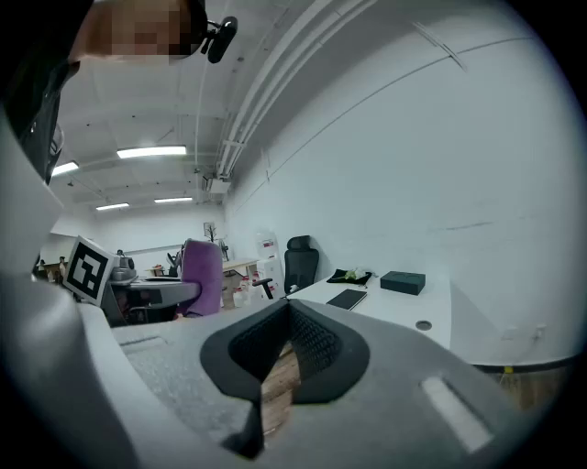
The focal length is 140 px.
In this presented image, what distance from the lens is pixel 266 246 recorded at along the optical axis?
2.161 metres

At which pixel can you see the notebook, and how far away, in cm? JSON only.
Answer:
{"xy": [347, 299], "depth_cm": 71.3}

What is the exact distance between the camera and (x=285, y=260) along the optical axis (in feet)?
5.715

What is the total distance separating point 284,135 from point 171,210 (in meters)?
5.161

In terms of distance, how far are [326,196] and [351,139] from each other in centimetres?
56.8

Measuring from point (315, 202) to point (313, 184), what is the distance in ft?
0.663

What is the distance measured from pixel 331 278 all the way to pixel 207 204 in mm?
5763

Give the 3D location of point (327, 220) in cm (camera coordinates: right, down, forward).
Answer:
(37.2, -8.7, 133.8)

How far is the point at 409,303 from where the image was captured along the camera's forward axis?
51.0cm

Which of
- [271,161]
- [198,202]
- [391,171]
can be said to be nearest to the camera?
[391,171]

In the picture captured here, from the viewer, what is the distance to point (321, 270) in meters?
1.459

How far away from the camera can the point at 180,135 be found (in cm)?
220.2

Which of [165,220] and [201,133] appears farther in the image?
[165,220]

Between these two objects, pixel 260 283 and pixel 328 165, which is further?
pixel 260 283

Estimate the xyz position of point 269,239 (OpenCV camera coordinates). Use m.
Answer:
(-0.338, 0.169, 2.203)

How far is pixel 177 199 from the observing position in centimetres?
378.2

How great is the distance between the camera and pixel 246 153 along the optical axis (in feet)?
10.027

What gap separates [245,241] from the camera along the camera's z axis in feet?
11.589
